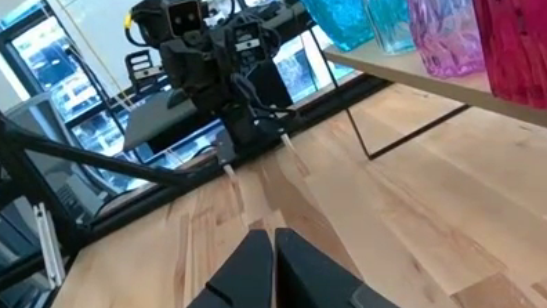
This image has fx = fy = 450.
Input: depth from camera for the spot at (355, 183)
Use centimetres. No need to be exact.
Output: around 52 centimetres
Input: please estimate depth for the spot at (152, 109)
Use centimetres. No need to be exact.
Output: around 137 centimetres
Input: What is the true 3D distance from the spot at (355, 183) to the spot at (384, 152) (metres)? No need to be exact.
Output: around 0.06 metres
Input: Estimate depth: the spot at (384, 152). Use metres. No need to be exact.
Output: around 0.56 metres
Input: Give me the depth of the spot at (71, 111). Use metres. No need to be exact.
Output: around 3.40 metres
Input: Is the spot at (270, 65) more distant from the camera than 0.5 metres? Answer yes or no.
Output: yes
